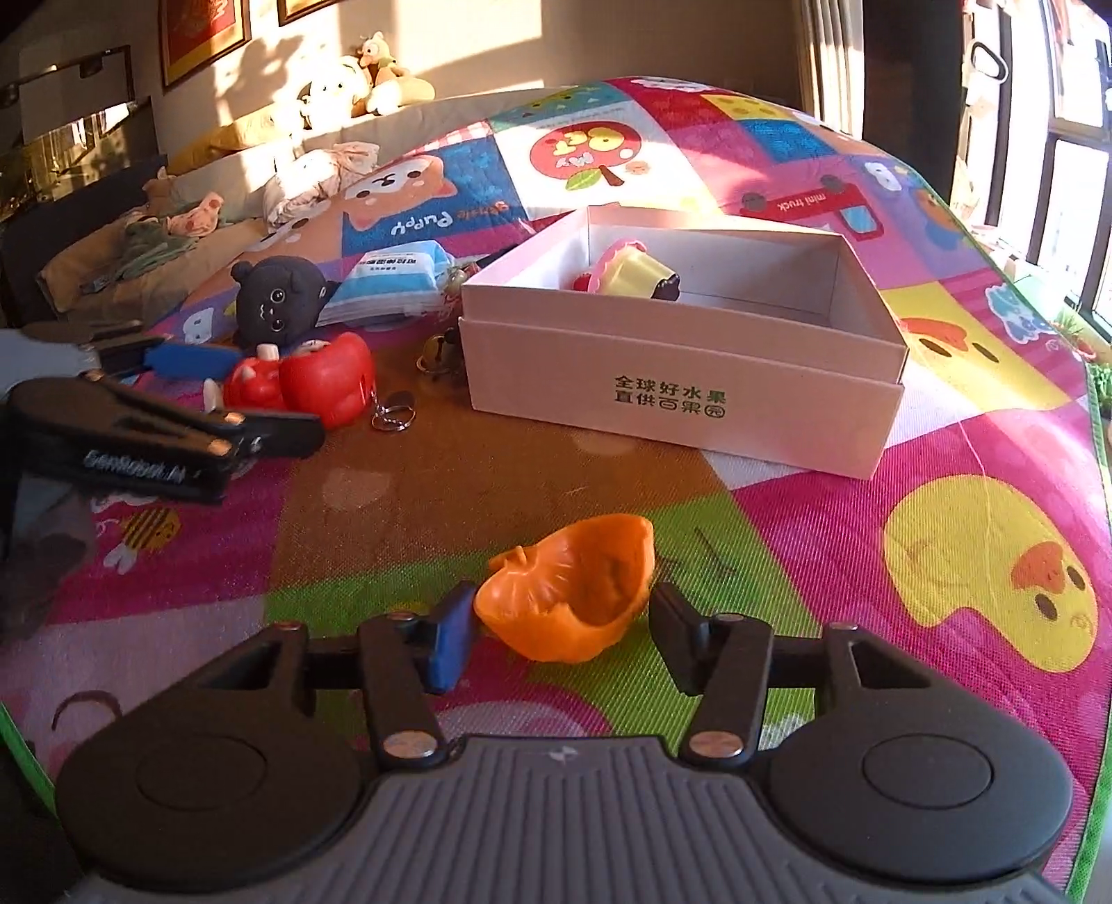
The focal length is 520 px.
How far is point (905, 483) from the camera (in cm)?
20.6
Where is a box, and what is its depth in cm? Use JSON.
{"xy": [778, 356], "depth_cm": 18.9}
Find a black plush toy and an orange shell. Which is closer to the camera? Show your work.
Black plush toy: at (283, 293), depth ≈ 31.7 cm
Orange shell: at (565, 591), depth ≈ 13.2 cm
Comparison: 13.2 < 31.7
Closer to the camera: orange shell
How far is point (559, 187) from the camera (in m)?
0.50
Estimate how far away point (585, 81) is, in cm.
116.8
